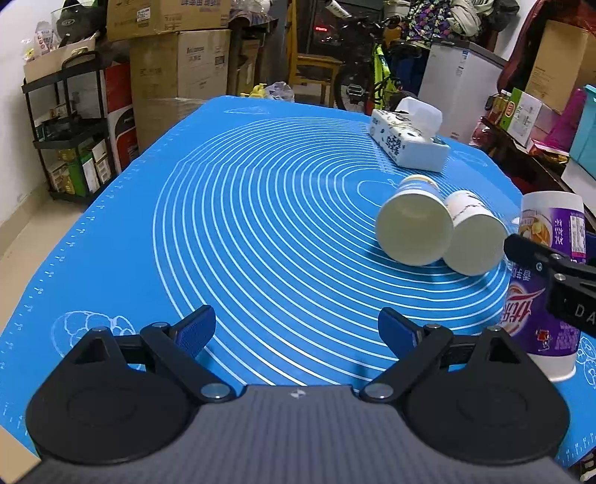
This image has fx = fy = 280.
1. Estimate the distance between the camera and the tissue box at (408, 140). Answer in cm. Use a full sentence.
The scene depth at the tissue box at (408, 140) is 35.6 centimeters.
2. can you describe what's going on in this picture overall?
a black gripper with blue-tipped fingers is open over a table covered with a blue mat marked with white rings. two white paper cups lying on their sides, a tissue box and a purple and white canister are on the mat. behind it is a cluttered room with cardboard boxes, a black shelf rack and a bike.
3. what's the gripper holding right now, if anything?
nothing, it's empty
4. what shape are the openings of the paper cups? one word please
round
